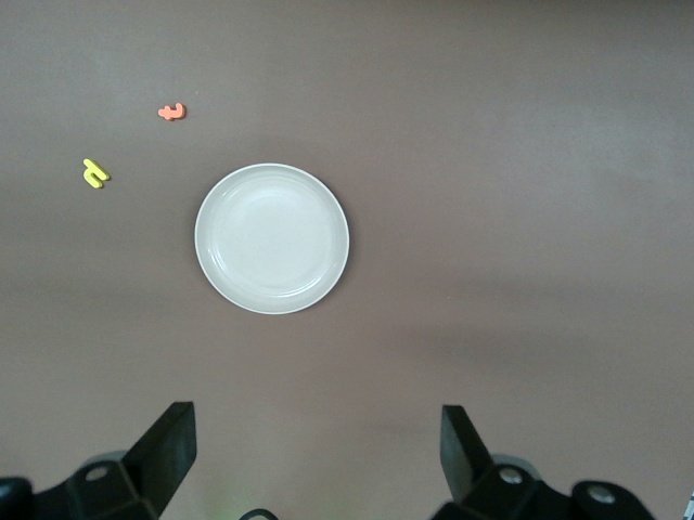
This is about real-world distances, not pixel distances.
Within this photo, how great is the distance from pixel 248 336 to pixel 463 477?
0.51 meters

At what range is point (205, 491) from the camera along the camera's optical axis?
0.65m

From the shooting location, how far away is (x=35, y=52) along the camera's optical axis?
51.0 cm

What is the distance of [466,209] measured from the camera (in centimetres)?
56.2

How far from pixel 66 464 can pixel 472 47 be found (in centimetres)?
82.9

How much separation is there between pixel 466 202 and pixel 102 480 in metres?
0.52

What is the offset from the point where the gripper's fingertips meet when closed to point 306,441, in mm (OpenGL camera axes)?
(-55, -212, -469)

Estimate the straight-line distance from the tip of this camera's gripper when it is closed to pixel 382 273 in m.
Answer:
0.42

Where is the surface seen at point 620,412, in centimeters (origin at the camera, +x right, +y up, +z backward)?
(41.2, -22.9, -63.1)

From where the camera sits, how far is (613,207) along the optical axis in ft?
1.85

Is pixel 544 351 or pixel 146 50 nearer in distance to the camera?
pixel 146 50

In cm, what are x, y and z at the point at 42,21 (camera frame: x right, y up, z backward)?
(-37.0, 29.0, -50.2)

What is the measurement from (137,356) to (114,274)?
0.405 feet

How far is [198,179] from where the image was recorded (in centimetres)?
54.7

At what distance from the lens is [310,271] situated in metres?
0.57

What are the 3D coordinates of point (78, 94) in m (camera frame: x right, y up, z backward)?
(-0.340, 0.210, -0.521)

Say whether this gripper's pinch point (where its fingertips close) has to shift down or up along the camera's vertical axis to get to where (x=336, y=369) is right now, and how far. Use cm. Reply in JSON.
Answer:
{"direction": "down", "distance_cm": 9.7}

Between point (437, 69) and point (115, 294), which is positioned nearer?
point (437, 69)

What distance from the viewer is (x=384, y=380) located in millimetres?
613

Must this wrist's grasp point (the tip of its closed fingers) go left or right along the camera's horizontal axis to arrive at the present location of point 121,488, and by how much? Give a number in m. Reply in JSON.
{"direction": "left", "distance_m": 0.045}

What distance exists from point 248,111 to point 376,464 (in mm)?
543

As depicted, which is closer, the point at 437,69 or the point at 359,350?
the point at 437,69

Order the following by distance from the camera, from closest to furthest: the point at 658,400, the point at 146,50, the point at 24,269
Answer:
1. the point at 146,50
2. the point at 24,269
3. the point at 658,400

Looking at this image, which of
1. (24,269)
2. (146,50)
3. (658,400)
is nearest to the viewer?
(146,50)

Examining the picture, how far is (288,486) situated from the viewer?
0.65 m

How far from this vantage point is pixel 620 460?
2.126 feet

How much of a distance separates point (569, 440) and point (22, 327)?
0.82 m
